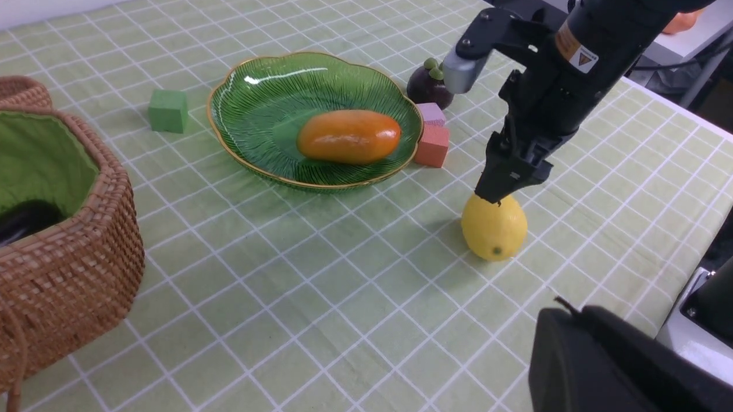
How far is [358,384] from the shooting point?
1.483ft

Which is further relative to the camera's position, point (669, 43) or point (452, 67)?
point (669, 43)

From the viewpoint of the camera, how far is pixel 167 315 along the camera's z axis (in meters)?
0.460

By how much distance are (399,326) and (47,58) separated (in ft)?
1.846

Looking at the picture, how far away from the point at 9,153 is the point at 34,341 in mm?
165

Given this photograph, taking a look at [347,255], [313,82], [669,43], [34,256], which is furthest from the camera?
[669,43]

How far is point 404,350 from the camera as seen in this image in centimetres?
48.5

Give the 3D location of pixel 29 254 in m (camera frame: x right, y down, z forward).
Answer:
(-0.215, 0.031, 0.337)

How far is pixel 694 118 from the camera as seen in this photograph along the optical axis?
0.858 m

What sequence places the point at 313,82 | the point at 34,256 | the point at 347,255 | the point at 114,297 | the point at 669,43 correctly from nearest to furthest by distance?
the point at 34,256, the point at 114,297, the point at 347,255, the point at 313,82, the point at 669,43

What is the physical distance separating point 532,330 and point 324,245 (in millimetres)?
229

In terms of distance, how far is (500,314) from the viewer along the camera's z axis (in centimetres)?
53.8

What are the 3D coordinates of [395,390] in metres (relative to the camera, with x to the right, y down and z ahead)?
(0.026, 0.161, 0.456)

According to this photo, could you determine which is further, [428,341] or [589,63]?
[428,341]

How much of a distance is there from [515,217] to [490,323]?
0.360 ft

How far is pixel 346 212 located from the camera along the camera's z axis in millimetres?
593

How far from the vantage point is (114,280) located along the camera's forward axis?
403mm

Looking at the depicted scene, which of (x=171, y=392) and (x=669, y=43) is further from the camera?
(x=669, y=43)

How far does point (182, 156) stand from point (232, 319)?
22.4cm

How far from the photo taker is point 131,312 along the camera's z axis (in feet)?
1.491

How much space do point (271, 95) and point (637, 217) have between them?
491mm

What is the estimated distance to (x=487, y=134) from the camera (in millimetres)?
726

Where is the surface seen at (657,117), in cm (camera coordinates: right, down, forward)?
(46.2, -14.1, 83.8)
